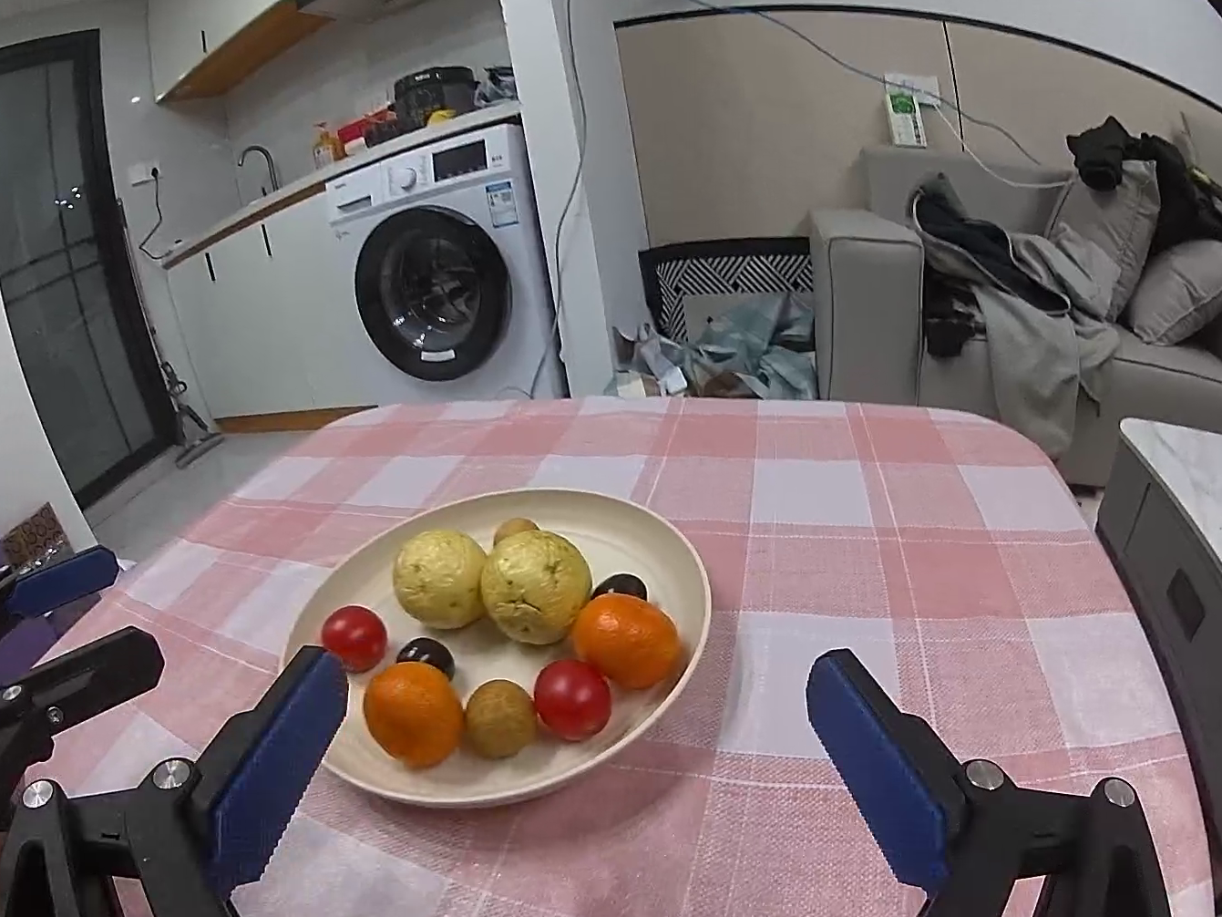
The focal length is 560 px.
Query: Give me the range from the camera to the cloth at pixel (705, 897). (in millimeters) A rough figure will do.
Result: 138mm
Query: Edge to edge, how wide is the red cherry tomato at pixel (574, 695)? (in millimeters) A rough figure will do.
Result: 27mm
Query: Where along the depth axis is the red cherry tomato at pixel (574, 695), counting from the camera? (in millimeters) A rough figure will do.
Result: 187mm
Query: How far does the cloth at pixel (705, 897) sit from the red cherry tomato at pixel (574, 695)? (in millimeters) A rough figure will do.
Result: 84mm
